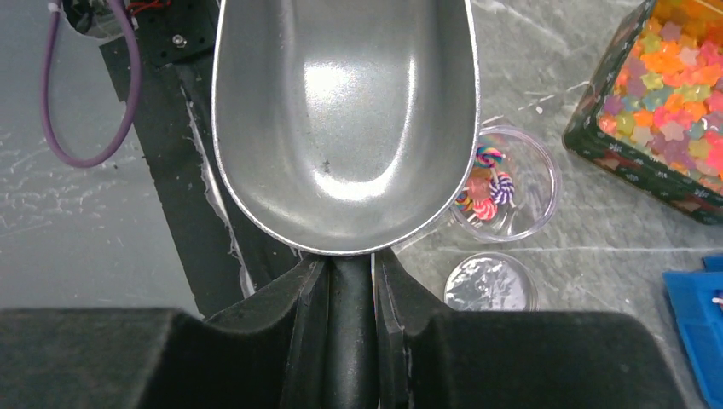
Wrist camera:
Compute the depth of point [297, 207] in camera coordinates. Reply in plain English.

Measured from the camera, point [297, 207] is 0.13 m away.

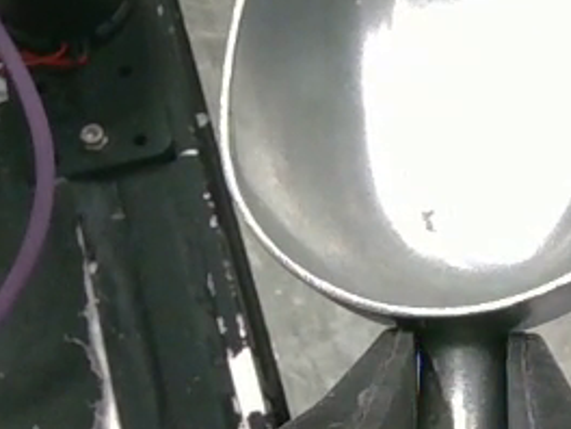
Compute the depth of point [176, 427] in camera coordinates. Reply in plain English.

Measured from the camera, point [176, 427] is 0.43 m away.

